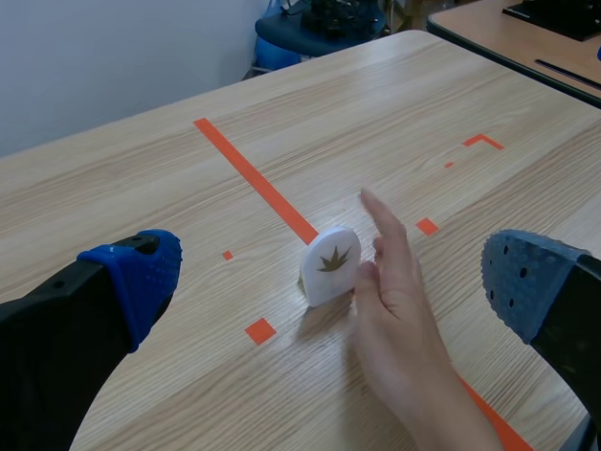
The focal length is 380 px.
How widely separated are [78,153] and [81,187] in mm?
66

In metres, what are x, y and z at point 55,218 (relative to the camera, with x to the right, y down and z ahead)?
(-0.263, -0.007, 0.402)

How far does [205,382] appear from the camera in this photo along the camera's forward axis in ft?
0.966

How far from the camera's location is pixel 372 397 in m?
0.290

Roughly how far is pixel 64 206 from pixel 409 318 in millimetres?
381

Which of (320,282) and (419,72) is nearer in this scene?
(320,282)

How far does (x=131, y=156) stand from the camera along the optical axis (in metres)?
0.475

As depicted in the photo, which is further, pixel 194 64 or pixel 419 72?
pixel 194 64

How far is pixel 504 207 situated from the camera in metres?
0.437

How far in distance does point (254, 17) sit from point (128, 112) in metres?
0.987

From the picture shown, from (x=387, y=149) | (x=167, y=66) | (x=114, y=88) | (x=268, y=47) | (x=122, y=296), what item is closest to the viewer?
(x=122, y=296)

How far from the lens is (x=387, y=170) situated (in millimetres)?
473

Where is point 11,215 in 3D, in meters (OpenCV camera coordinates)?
(-0.311, -0.010, 0.403)

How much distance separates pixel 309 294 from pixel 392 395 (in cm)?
11.7

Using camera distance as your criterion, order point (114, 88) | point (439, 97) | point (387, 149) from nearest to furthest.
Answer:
point (387, 149), point (439, 97), point (114, 88)

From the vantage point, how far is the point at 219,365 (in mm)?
303

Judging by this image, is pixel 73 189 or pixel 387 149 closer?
pixel 73 189

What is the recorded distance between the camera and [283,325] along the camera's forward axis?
32.9 cm

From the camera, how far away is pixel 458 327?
0.332 meters

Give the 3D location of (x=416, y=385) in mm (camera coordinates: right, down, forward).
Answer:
(70, 97, 225)

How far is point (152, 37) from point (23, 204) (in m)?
0.924

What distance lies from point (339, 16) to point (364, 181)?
1296 millimetres

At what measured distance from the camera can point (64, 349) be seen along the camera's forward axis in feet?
0.244
